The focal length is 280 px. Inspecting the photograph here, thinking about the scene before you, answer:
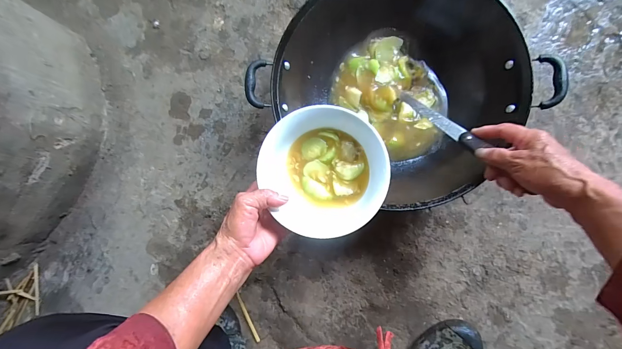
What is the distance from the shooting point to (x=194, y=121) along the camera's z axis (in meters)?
0.626

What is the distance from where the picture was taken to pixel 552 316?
0.509 metres

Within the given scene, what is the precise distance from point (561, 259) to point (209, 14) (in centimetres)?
84.8

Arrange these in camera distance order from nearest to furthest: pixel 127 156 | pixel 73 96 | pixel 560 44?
pixel 560 44 → pixel 73 96 → pixel 127 156

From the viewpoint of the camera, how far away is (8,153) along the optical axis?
0.492 m

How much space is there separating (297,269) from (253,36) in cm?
49.8

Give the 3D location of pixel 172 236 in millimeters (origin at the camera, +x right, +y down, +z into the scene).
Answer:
(-303, 137, 620)

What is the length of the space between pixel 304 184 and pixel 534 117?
1.474 ft

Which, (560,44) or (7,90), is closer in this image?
(7,90)

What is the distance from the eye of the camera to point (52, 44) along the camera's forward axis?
57.0cm

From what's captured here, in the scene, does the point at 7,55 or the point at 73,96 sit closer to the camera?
the point at 7,55

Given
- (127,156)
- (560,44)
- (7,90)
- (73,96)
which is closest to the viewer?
(7,90)

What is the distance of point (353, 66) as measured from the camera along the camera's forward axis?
54.3cm

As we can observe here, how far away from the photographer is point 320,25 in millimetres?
498

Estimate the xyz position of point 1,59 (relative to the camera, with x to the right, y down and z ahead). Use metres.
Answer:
(-0.505, -0.188, 0.462)

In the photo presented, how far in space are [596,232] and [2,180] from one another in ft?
2.823

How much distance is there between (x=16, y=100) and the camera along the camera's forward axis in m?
0.480

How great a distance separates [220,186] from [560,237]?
0.656 metres

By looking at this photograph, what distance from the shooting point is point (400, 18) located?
20.35 inches

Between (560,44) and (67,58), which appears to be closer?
(560,44)

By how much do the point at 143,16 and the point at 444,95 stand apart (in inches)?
27.05

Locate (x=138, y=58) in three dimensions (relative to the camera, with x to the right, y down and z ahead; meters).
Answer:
(-0.402, -0.270, 0.660)

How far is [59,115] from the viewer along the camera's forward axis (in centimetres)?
55.3
